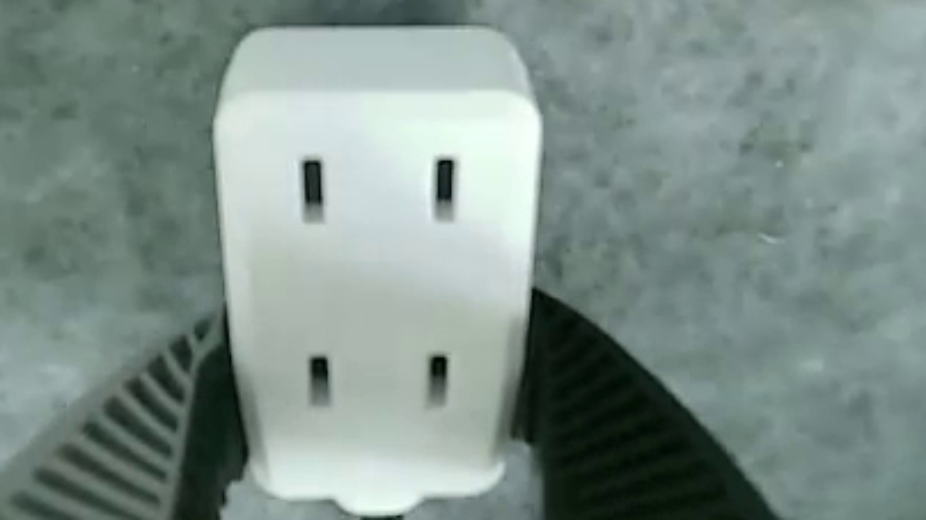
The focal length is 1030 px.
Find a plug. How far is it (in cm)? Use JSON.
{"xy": [374, 150], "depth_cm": 9.6}
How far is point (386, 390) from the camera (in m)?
0.109
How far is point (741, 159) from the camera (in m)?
0.128
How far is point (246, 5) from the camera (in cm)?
11.0
